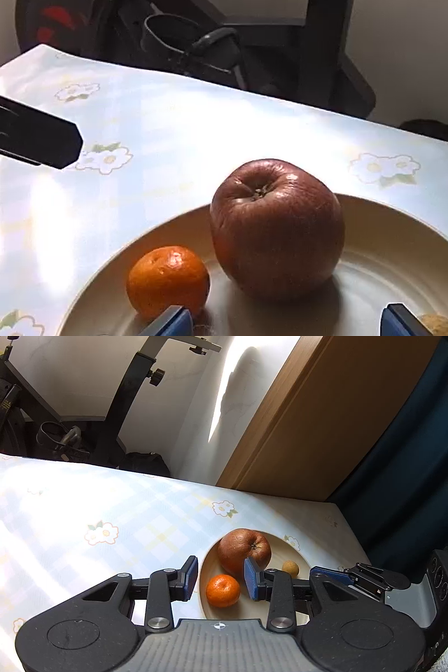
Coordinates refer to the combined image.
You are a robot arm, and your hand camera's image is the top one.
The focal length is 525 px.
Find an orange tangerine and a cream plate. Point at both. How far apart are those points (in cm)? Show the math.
Orange tangerine: at (168, 281), depth ≈ 22.9 cm
Cream plate: at (423, 257), depth ≈ 24.1 cm
Gap in the image plane ≈ 11.8 cm
Depth gap = 24.1 - 22.9 = 1.2 cm
Distance = √(gap in the image plane² + depth gap²) = √(11.8² + 1.2²) = 11.9 cm
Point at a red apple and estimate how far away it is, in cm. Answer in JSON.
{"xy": [277, 237], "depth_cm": 21.8}
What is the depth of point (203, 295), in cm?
23.8
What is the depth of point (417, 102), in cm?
106.9
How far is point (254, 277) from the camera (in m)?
0.23
